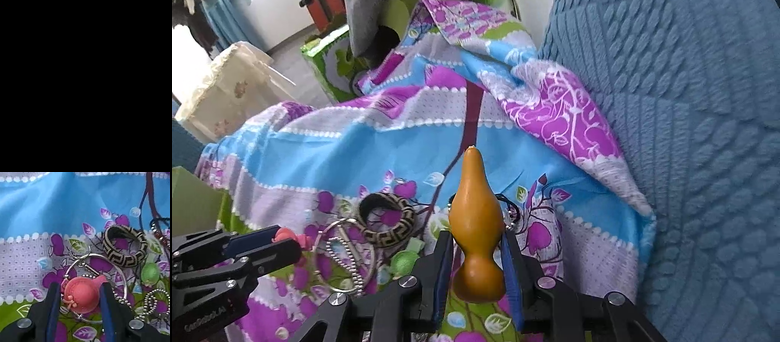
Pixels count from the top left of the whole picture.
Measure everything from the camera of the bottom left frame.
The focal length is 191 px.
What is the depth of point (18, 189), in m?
0.183
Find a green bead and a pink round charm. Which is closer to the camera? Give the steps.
Green bead: pixel (150, 273), depth ≈ 18.7 cm
Pink round charm: pixel (82, 294), depth ≈ 12.7 cm
Comparison: 12.7 < 18.7
Closer to the camera: pink round charm
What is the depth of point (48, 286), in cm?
15.6
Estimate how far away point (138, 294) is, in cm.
17.9
